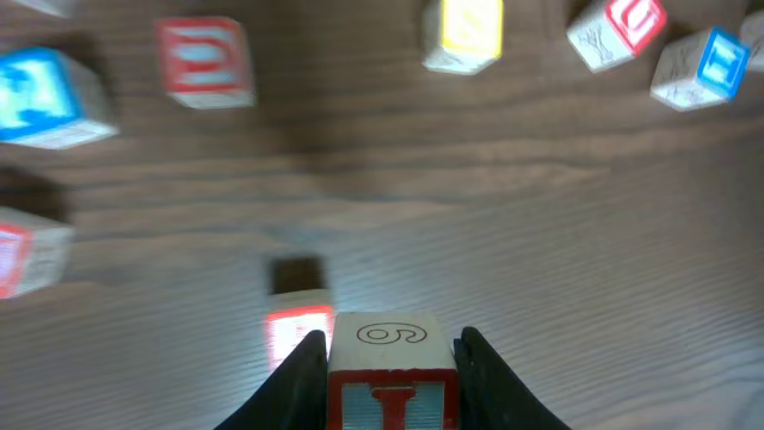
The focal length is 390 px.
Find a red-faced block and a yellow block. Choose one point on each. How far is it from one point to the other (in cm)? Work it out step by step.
Red-faced block: at (203, 42), depth ≈ 15.9 cm
Yellow block: at (466, 28), depth ≈ 18.2 cm
Difference in the image plane ≈ 11.4 cm
Depth difference = 18.2 - 15.9 = 2.3 cm
Straight-line distance = √(difference in the image plane² + depth difference²) = √(11.4² + 2.3²) = 11.6 cm
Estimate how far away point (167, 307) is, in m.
0.190
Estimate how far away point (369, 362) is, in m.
0.076
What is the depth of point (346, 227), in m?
0.207
